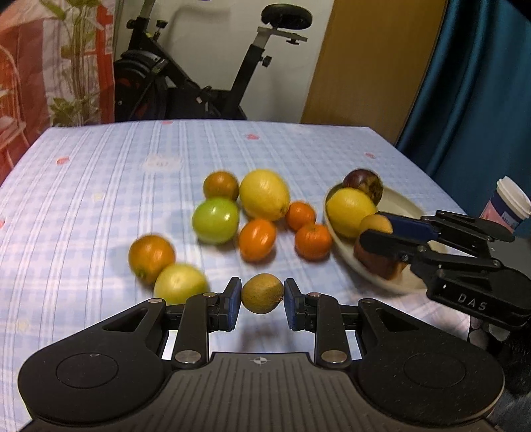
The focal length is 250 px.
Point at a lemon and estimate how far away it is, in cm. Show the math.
Location: (264, 194)
Edges: (239, 195), (289, 195)
Size in pixels = 289 - 239 = 50 px
True size ~ 5.2 cm
Distance = focal length * true size / size in pixels = 250 * 5.2 / 50 = 26.0 cm
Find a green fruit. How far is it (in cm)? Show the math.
Location: (216, 218)
Edges: (191, 220), (239, 220)
Size in pixels = 239 - 191 = 48 px
True size ~ 4.4 cm
Distance = focal length * true size / size in pixels = 250 * 4.4 / 48 = 22.9 cm
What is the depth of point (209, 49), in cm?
101.5
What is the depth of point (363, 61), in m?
0.52
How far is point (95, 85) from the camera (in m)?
0.72
